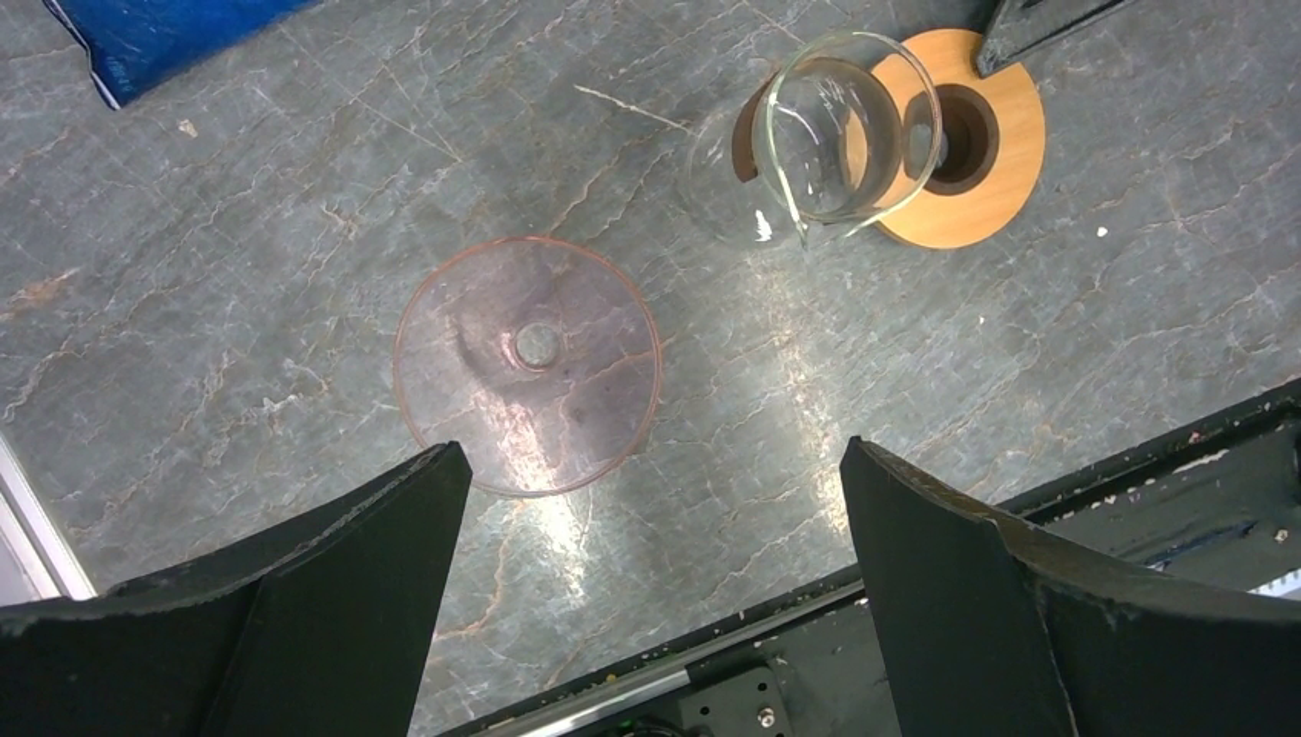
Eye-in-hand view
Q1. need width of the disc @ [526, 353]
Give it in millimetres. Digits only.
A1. 152

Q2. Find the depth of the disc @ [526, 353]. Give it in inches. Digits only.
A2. 15.1

